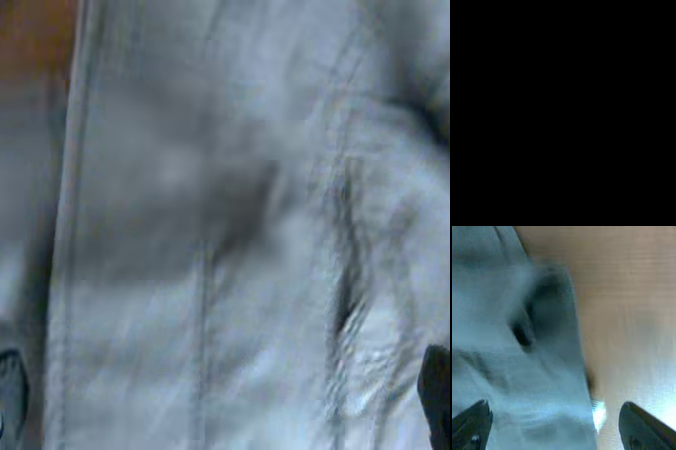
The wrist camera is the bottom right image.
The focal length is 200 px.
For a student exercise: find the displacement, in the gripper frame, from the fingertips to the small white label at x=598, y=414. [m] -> right 0.037 m, down 0.060 m and forward 0.058 m
